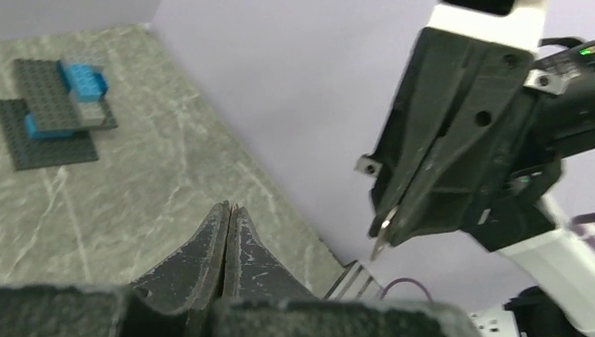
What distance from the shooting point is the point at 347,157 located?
2.809 ft

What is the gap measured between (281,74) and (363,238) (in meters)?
0.369

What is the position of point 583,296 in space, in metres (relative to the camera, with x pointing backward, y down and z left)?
(-0.422, 0.116, -0.258)

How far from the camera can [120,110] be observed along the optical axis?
771 millimetres

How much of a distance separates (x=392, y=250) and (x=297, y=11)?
0.495 m

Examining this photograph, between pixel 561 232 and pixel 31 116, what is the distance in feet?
2.180

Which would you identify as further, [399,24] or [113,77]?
[113,77]

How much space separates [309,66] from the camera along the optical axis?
2.706ft

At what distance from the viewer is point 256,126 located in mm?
934

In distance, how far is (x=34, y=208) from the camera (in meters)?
0.576

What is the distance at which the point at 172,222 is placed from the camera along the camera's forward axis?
27.90 inches

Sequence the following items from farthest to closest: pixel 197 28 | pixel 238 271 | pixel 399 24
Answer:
pixel 197 28
pixel 399 24
pixel 238 271

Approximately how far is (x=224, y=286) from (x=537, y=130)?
0.288m

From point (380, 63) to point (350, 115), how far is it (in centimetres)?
11.1

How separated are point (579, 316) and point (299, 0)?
2.051 ft

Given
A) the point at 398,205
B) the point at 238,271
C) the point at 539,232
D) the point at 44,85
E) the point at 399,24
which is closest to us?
the point at 238,271

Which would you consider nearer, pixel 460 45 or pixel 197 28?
pixel 460 45

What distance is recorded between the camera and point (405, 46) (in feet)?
2.398

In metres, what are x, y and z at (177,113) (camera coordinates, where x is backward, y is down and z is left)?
(-0.859, -0.111, 0.245)

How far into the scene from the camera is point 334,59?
0.797m

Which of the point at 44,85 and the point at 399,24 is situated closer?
the point at 44,85

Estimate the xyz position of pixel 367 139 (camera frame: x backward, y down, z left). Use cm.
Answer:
(-82.1, -5.3, -12.7)

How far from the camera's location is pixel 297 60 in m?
0.832
